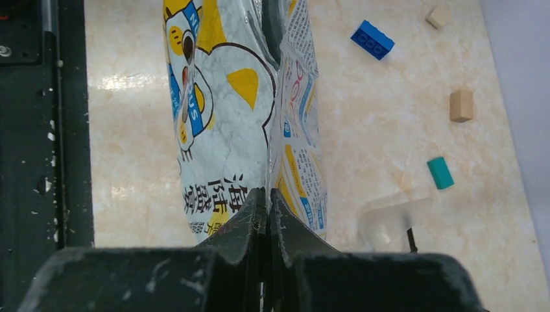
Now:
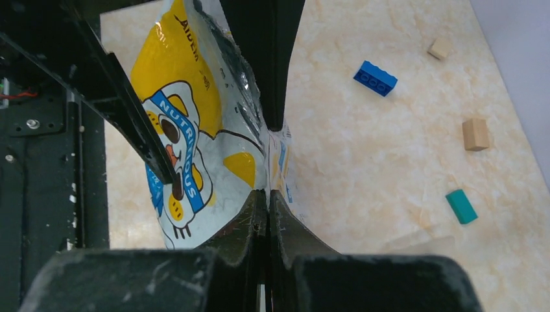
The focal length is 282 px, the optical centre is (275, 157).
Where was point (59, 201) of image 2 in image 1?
[35, 138]
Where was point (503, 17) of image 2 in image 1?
out of view
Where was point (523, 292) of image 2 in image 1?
[483, 253]
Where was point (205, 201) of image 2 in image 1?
[204, 124]
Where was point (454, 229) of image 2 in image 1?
[431, 193]
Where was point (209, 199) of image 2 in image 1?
[208, 122]
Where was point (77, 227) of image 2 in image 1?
[56, 166]
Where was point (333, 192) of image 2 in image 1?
[321, 149]
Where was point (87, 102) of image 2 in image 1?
moved
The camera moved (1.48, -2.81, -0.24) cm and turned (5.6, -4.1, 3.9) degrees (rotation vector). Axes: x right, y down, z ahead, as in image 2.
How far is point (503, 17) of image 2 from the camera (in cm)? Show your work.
In image 1: out of view, so can't triangulate
Depth ≈ 51.3 cm
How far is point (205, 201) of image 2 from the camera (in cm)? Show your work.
In image 1: (204, 124)
Lens distortion: small
With the camera's turn undone = (204, 124) rotated by (-5.6, 4.1, -3.9) degrees = (224, 156)
Shift in y = 156 − 201 = -45 px
Pixels from centre = 156 − 157 = -1 px
Depth = (focal length × move down − pixels from centre × move ahead) / shift = (282 × (-2.81) − (-1) × (-0.24)) / (-45) = (-792.42 − 0.24) / (-45) = -792.66 / (-45) = 17.6 cm
